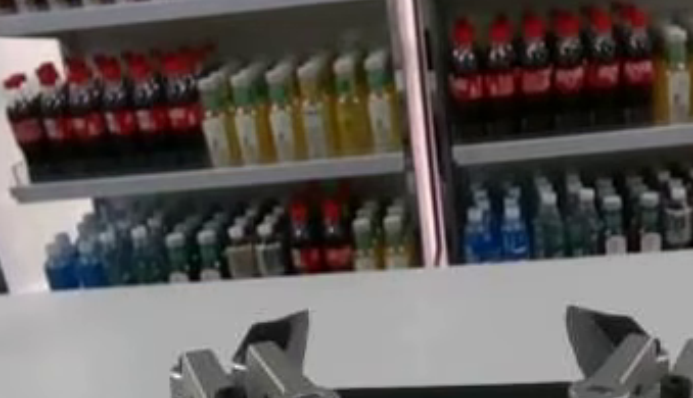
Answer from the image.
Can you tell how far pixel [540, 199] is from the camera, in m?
Approximately 1.391 m

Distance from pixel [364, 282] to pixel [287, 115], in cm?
Approximately 88.9 cm

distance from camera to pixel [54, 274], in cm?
Approximately 162.8 cm

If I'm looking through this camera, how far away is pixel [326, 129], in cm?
Approximately 145.7 cm

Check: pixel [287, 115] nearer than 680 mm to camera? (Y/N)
N

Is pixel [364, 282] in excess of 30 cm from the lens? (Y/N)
Y

